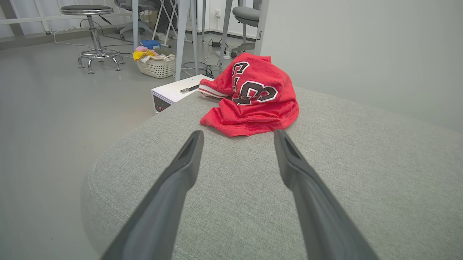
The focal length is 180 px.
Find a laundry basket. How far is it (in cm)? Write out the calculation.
Pixel: (158, 69)
Edge pixels: (156, 60), (159, 78)
Size in pixels = √((159 − 156)² + (78 − 60)²) = 18 px
True size ≈ 13.1 cm
Distance from the camera = focal length × true size ÷ size in pixels = 180 × 13.1 ÷ 18 = 131.0 cm
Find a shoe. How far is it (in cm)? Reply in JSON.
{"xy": [161, 36], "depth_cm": 228.8}
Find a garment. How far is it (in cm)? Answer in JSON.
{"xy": [261, 110], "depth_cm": 31.1}
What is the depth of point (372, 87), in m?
0.633
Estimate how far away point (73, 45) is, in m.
2.025
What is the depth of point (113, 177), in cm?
24.7
